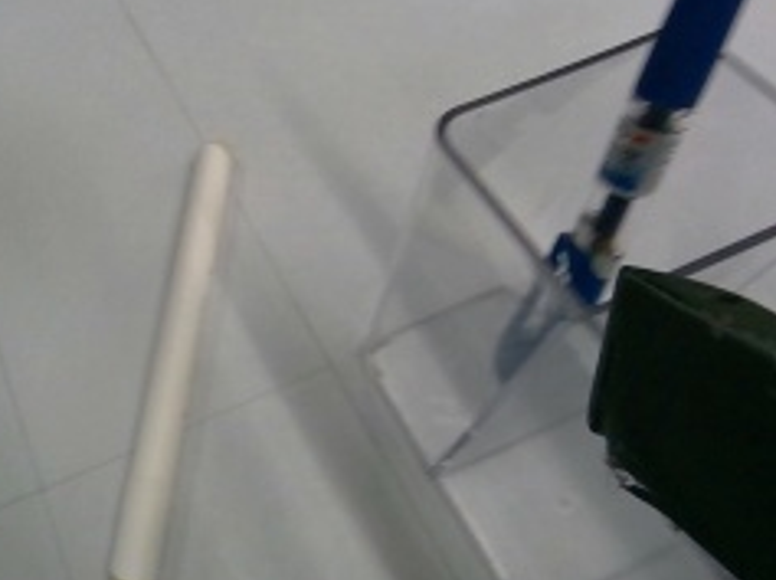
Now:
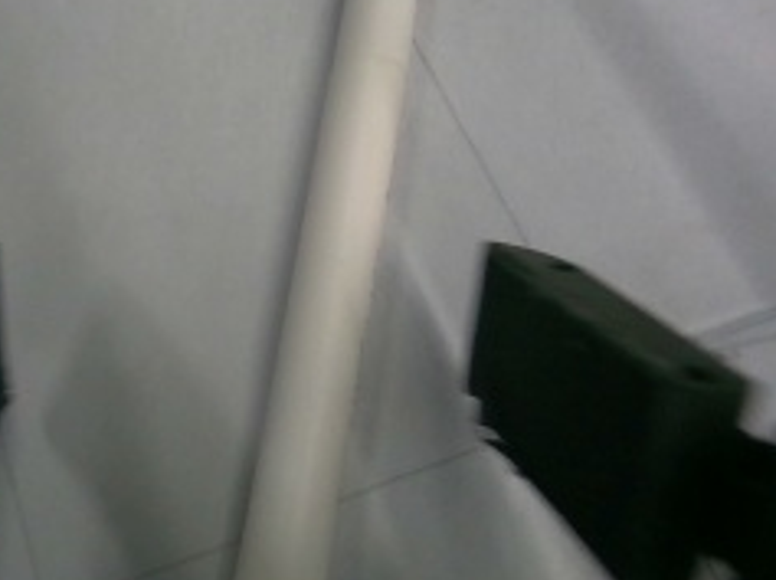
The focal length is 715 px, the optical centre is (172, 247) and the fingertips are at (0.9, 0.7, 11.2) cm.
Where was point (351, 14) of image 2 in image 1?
[194, 183]
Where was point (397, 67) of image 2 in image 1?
[215, 208]
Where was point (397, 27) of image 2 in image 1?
[215, 189]
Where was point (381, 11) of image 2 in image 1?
[206, 181]
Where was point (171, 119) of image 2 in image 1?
[103, 243]
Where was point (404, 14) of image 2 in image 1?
[220, 182]
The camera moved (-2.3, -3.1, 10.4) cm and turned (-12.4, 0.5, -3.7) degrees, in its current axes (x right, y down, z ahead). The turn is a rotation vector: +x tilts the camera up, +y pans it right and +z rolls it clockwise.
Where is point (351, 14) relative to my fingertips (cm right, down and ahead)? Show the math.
Same point in image 1: (194, 183)
Lens distortion: small
Corrected for the turn = (194, 183) rotated by (12.4, -0.5, 3.7) degrees = (198, 23)
Parallax in x = 198 - 351 = -153 px
Pixels from centre = 198 - 172 = 26 px
Depth = (focal length · move right - pixels from centre · move ahead) / parallax = (715 · (-2.3) - 26 · 10.4) / (-153) = (-1644.5 - 270.4) / (-153) = -1914.9 / (-153) = 12.5 cm
Right of the camera = (x - centre x) · depth / focal length = (351 - 172) · 12.5 / 715 = 3.1 cm
Down from the camera = (y - centre y) · depth / focal length = (14 - 247) · 12.5 / 715 = -4.1 cm
From the fingertips = (right, down, depth) - fingertips = (3.1, -4.1, 12.5) - (0.9, 0.7, 11.2) = (2.2, -4.8, 1.3) cm
Between the fingers? no
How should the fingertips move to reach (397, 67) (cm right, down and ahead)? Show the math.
Same point in image 1: (215, 208)
Lens distortion: small
Corrected for the turn = (215, 208) rotated by (12.4, -0.5, 3.7) degrees = (218, 51)
Parallax in x = 218 - 397 = -179 px
Pixels from centre = 218 - 172 = 46 px
Depth = (focal length · move right - pixels from centre · move ahead) / parallax = (715 · (-2.3) - 46 · 10.4) / (-179) = (-1644.5 - 478.4) / (-179) = -2122.9 / (-179) = 11.9 cm
Right of the camera = (x - centre x) · depth / focal length = (397 - 172) · 11.9 / 715 = 3.7 cm
Down from the camera = (y - centre y) · depth / focal length = (67 - 247) · 11.9 / 715 = -3.0 cm
From the fingertips = (right, down, depth) - fingertips = (3.7, -3.0, 11.9) - (0.9, 0.7, 11.2) = (2.8, -3.7, 0.7) cm
Between the fingers? no
